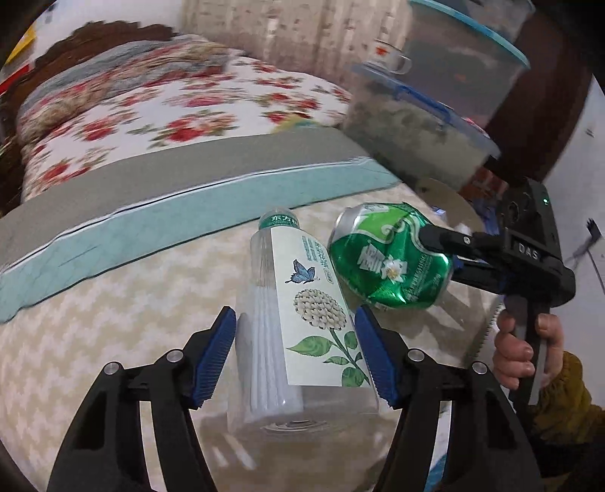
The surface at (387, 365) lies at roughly 3 in from the camera.
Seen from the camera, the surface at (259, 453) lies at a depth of 5 in.
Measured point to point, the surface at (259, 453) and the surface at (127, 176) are 15 in apart.
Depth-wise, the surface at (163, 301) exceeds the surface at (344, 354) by 3 in.
